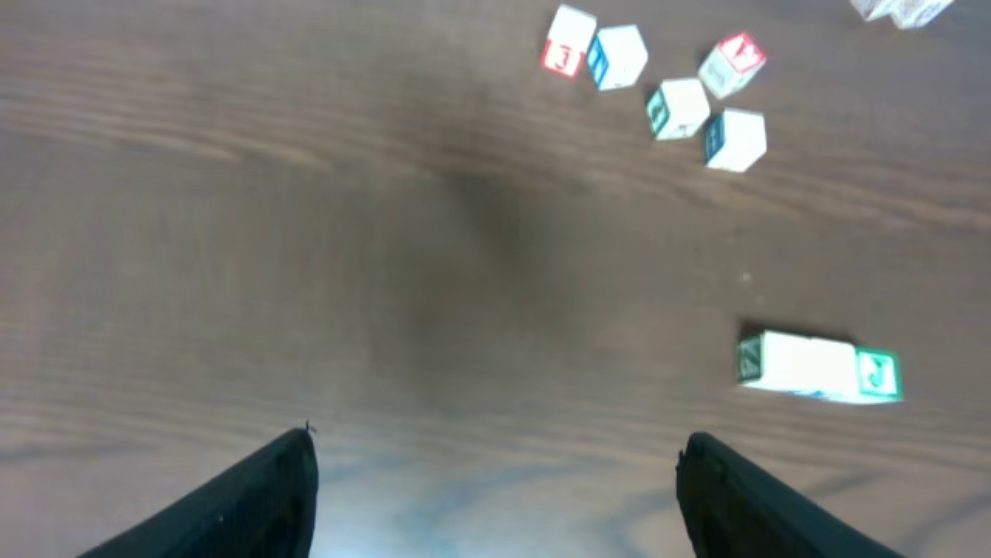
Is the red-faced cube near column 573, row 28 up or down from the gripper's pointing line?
Up.
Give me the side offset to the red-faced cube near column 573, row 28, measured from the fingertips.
Right: 5.3 cm.
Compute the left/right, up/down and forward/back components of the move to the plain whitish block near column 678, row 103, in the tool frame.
Right: 12.5 cm / up: 3.0 cm / forward: 29.4 cm.
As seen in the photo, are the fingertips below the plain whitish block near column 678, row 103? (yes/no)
Yes.
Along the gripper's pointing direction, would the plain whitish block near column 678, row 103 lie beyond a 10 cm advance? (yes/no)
Yes.
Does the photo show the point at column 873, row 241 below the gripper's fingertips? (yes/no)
No.
